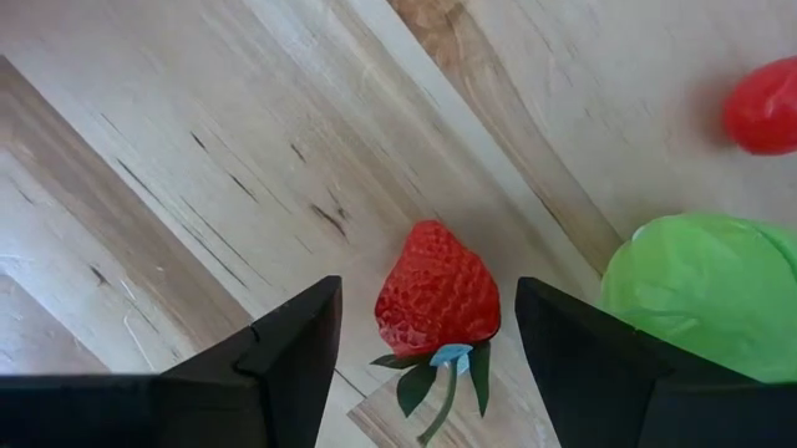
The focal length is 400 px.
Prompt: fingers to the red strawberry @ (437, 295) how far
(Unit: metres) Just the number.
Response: 0.016

